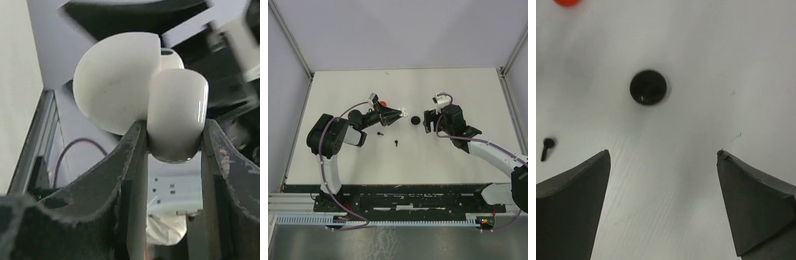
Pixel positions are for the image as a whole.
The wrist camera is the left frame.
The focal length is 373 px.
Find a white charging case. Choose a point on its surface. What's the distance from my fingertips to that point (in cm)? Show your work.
Where the fingertips would meet: pixel (174, 125), depth ≈ 14.9 cm
White charging case: pixel (151, 99), depth ≈ 12.8 cm
Forward = object depth − fingertip depth = 12.8 − 14.9 = -2.1 cm
Right of the fingertips ≈ -0.7 cm
Down from the fingertips ≈ -1.2 cm
Total distance = √(forward² + right² + down²) = √((-2.1)² + (-0.7)² + (-1.2)²) = 2.5 cm
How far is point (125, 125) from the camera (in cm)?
14.2
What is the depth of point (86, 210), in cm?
6.8
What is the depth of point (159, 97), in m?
0.126
